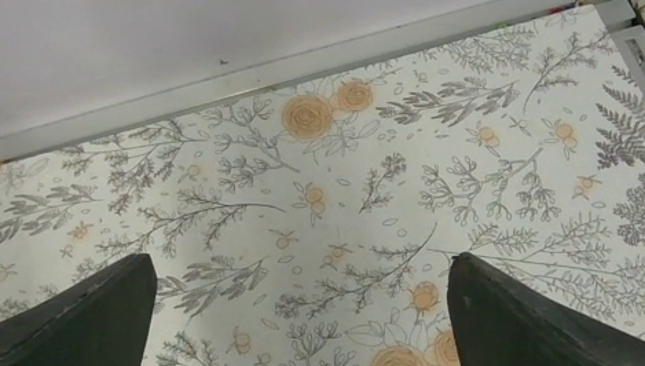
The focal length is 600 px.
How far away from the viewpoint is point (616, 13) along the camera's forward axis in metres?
0.51

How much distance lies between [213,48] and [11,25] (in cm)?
14.5

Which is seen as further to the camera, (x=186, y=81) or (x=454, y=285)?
(x=186, y=81)

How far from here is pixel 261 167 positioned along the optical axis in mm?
451

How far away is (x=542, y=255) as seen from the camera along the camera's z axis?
1.378 feet

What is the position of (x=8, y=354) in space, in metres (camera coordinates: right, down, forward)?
(-0.045, 0.025, 0.083)

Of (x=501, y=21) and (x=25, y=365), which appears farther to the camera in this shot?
(x=501, y=21)

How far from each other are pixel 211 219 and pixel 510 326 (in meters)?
0.35

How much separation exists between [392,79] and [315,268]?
165mm

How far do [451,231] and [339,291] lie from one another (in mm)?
91

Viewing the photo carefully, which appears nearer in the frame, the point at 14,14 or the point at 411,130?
the point at 14,14

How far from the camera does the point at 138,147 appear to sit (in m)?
0.46

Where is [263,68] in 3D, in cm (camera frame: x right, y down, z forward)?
(-4.9, -9.3, 48.4)

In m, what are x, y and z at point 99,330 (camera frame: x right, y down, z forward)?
(-0.042, 0.028, 0.109)

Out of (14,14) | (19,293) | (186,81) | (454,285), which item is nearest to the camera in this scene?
(454,285)

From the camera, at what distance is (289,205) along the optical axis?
0.44 metres

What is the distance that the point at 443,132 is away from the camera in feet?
1.50

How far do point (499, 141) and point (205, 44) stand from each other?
235 mm

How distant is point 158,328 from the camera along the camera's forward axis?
408mm

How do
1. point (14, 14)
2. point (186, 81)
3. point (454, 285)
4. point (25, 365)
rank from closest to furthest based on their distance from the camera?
point (25, 365) < point (454, 285) < point (14, 14) < point (186, 81)

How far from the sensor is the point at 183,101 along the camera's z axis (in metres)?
0.47

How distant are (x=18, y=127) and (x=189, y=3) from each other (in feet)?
0.60

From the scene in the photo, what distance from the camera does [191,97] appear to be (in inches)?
18.70
